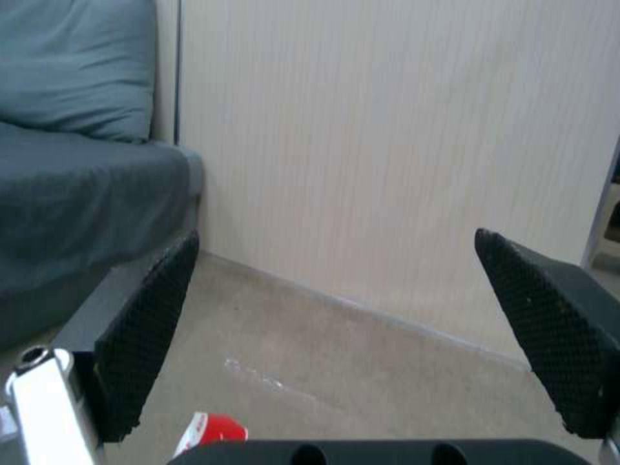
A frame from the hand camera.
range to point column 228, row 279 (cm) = 106.3
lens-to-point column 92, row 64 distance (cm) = 96.2
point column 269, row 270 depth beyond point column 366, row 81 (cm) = 23.7
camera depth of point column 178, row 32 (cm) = 105.8
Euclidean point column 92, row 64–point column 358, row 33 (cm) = 81.1
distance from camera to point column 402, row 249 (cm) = 97.8
